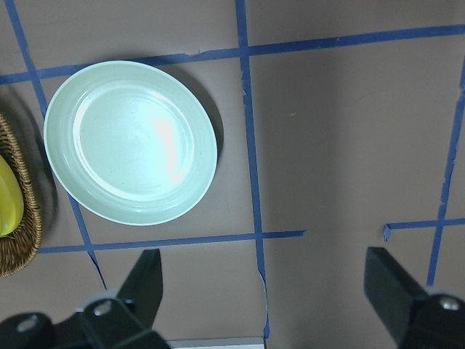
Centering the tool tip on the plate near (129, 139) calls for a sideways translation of 6 inches left.
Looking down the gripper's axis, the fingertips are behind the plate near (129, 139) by 10 inches.
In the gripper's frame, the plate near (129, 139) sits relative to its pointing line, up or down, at 1 inch up.
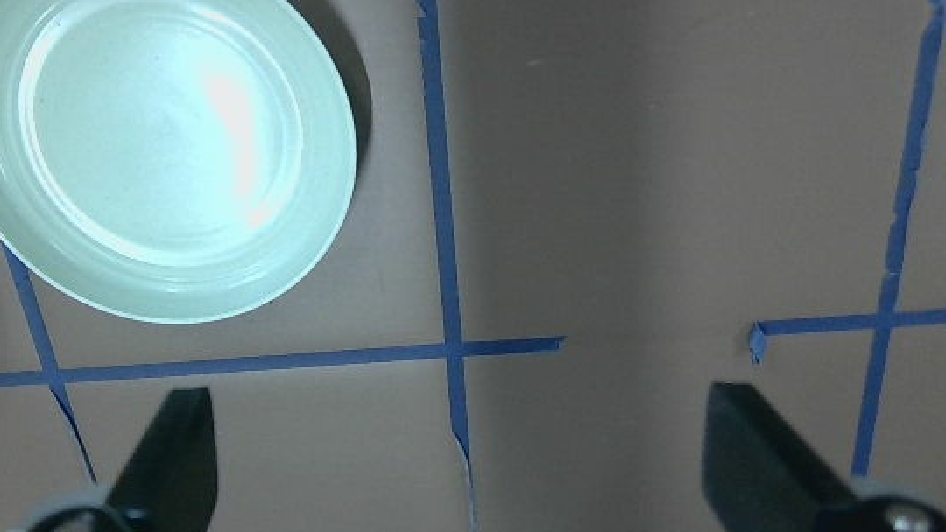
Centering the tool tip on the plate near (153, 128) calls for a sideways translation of 6 inches left.
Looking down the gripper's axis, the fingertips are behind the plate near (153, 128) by 10 inches.
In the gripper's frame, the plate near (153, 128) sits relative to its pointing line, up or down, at 1 inch up.
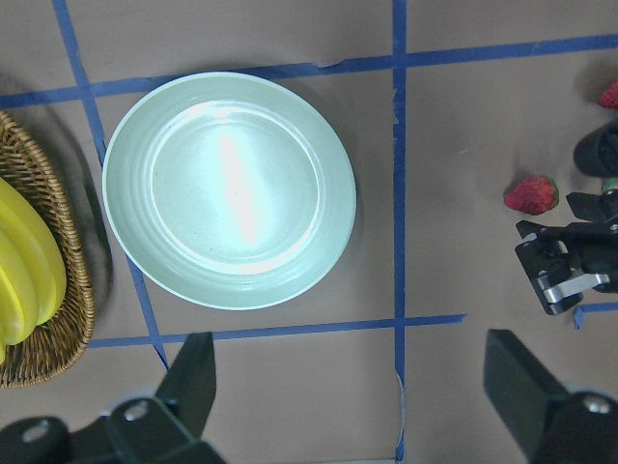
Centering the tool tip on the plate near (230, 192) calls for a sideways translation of 3 inches left.
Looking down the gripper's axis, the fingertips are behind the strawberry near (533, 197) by 8 inches.
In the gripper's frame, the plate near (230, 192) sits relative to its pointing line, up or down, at 1 inch up.
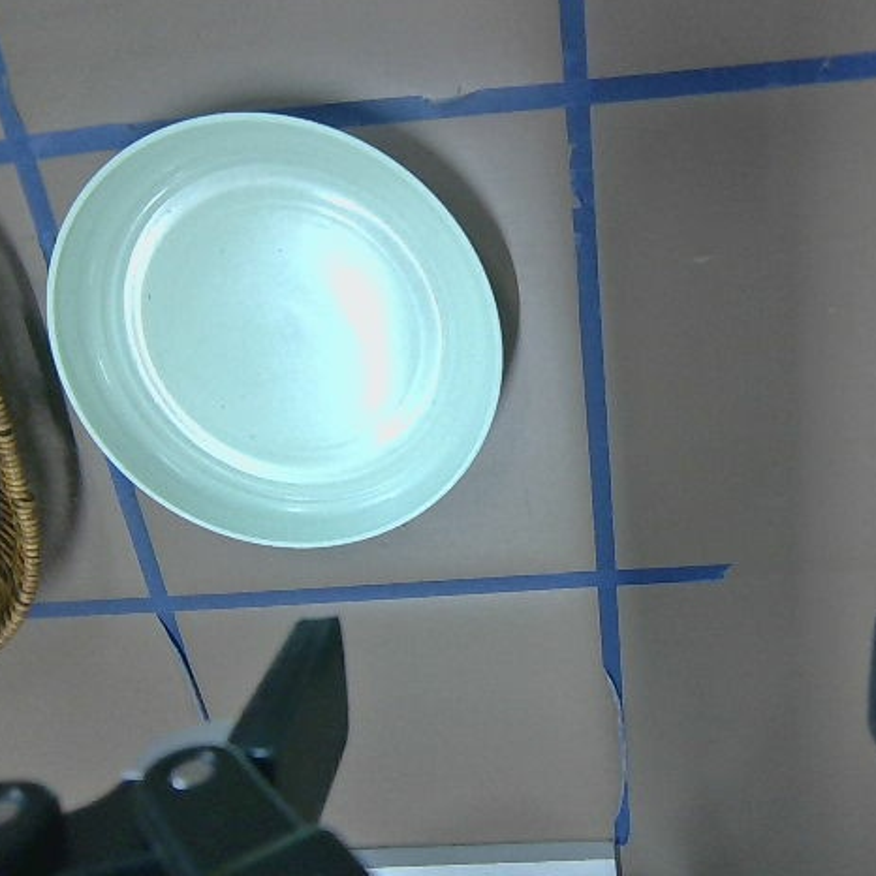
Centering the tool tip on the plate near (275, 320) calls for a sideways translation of 5 inches left.
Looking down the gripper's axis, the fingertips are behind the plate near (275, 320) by 10 inches.
